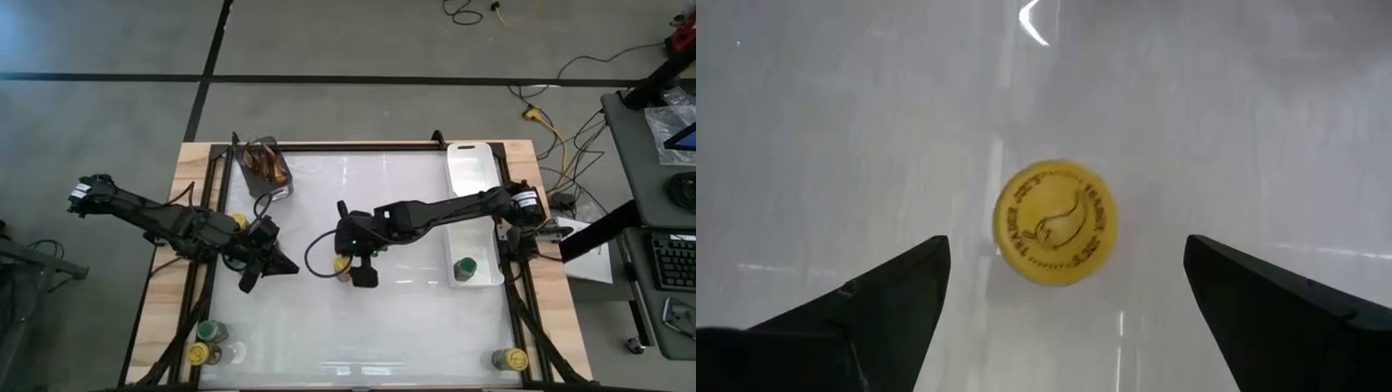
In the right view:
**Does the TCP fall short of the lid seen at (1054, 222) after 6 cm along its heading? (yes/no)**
no

